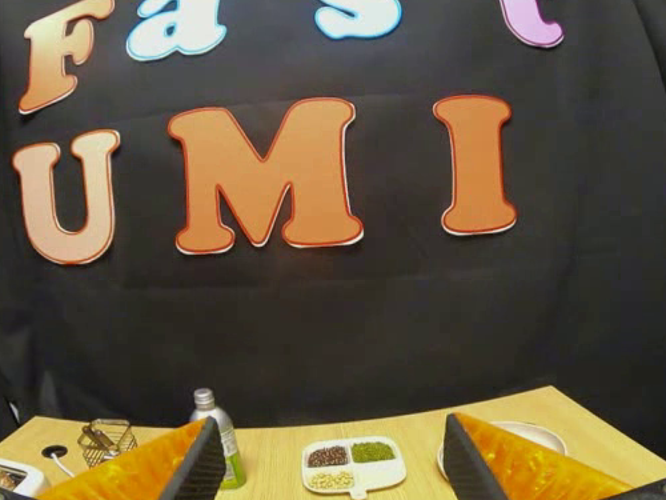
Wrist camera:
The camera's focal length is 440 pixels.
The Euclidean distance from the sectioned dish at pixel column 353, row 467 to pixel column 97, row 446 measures 0.389 m.
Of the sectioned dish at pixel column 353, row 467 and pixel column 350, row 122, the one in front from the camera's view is the sectioned dish at pixel column 353, row 467.
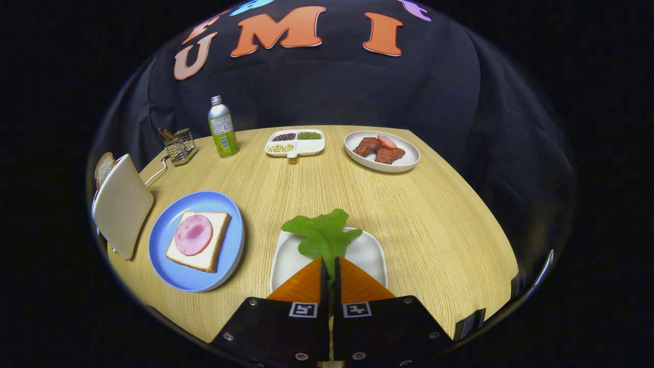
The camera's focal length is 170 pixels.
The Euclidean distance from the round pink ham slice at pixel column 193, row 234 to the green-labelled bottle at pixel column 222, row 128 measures 0.310 m.
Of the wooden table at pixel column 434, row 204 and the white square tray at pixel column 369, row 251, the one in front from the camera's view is the white square tray.
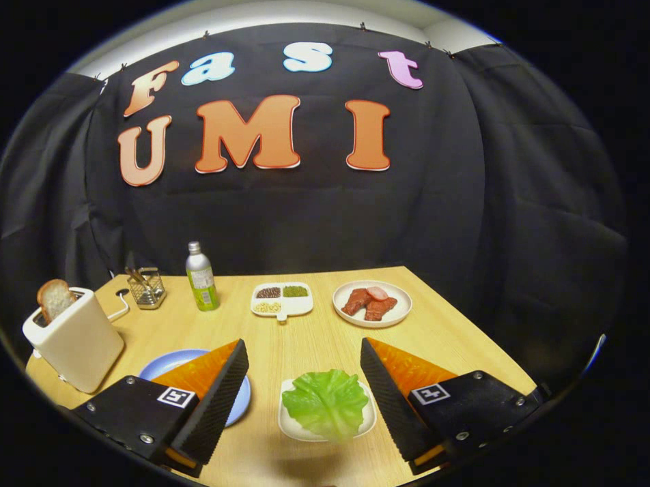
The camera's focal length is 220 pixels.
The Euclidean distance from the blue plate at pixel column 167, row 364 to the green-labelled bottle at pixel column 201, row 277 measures 0.250 m.
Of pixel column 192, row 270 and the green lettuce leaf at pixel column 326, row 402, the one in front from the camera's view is the green lettuce leaf at pixel column 326, row 402.
